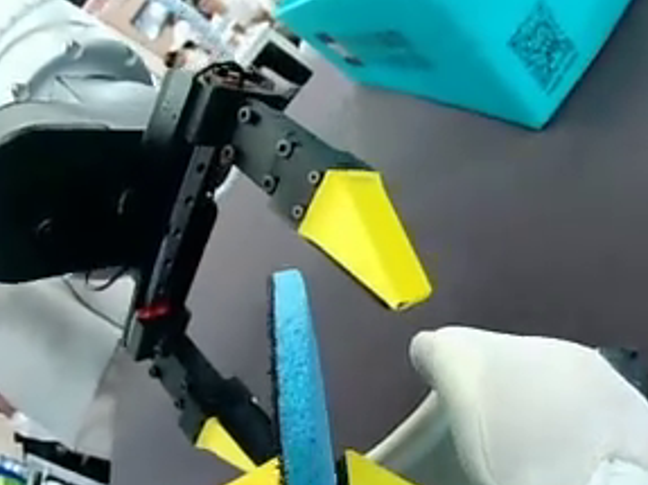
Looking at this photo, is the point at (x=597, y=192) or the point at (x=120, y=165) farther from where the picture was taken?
point at (x=597, y=192)
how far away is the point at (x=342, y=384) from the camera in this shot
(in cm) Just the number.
30.4
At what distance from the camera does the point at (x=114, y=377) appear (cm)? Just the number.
86.8
